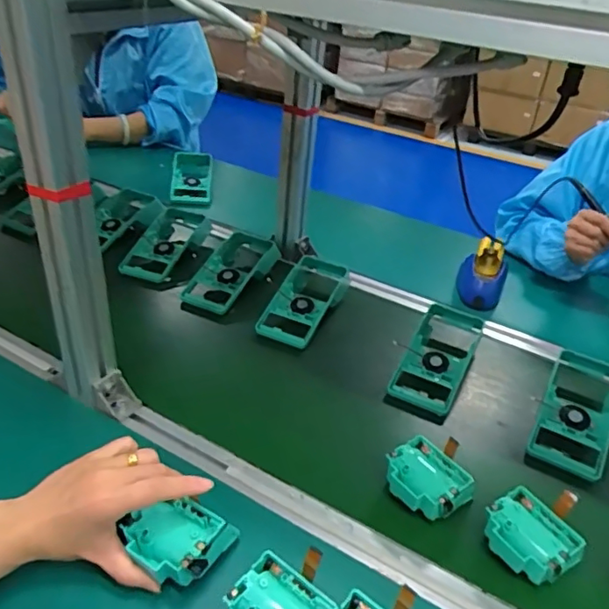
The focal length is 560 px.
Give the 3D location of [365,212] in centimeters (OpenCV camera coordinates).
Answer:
(14.4, -21.6, 131.1)

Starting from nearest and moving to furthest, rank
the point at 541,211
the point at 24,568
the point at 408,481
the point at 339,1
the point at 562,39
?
1. the point at 562,39
2. the point at 339,1
3. the point at 24,568
4. the point at 408,481
5. the point at 541,211

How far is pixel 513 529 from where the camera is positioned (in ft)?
1.71

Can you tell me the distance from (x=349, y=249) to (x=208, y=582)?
94.7 cm

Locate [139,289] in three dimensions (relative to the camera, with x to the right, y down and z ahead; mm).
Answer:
(-254, -23, 859)

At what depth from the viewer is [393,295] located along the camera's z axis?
0.94 m

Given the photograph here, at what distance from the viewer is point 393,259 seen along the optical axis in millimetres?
1343

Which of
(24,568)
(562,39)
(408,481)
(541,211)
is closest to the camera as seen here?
(562,39)

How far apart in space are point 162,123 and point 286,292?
0.75 metres

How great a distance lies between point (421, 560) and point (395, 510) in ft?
0.20

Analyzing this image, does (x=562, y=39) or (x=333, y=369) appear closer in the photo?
(x=562, y=39)

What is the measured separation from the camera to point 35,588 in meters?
0.44

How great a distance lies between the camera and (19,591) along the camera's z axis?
439 millimetres

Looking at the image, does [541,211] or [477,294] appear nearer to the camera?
[477,294]

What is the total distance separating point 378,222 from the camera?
1313 mm

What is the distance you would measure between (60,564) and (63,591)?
0.02 meters

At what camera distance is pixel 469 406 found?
71.7 centimetres

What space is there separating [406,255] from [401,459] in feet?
2.67

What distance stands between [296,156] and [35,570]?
0.68 meters

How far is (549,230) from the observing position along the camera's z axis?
1.03 metres

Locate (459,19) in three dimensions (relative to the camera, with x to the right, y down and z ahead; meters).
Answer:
(0.084, -0.154, 0.301)

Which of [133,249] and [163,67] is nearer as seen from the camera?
[133,249]

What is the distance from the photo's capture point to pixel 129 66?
4.485 ft
